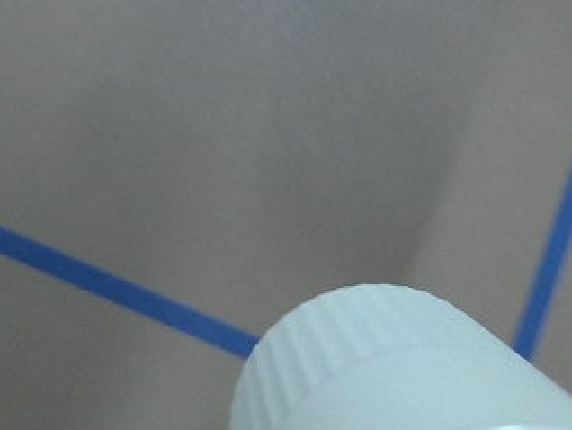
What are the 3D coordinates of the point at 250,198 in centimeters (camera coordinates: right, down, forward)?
(-1.4, -0.7, 33.4)

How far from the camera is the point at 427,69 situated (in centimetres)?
35.1

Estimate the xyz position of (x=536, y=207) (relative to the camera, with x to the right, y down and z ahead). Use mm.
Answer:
(103, -4, 359)

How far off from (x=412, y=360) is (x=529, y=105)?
0.228 meters

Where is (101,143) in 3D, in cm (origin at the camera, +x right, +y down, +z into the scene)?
(-7.3, -2.8, 32.3)

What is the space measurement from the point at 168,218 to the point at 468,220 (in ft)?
0.404

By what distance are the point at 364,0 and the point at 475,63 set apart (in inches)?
2.12

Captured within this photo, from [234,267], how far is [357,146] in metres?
0.070

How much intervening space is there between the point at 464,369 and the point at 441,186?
20.2 centimetres

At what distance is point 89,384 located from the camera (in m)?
0.320

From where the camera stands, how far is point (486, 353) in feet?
0.539

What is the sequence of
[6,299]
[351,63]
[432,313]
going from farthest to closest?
[351,63], [6,299], [432,313]

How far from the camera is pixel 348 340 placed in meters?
0.171

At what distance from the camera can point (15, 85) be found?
1.037 ft

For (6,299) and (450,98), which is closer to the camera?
(6,299)

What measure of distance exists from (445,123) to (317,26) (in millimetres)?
66

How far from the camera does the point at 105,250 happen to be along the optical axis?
1.058 feet

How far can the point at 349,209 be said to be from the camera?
343 mm

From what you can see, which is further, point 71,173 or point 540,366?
point 540,366

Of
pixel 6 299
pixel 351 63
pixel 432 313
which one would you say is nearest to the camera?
pixel 432 313

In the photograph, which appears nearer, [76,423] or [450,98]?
[76,423]

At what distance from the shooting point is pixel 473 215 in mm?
353

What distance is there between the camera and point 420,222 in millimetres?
348
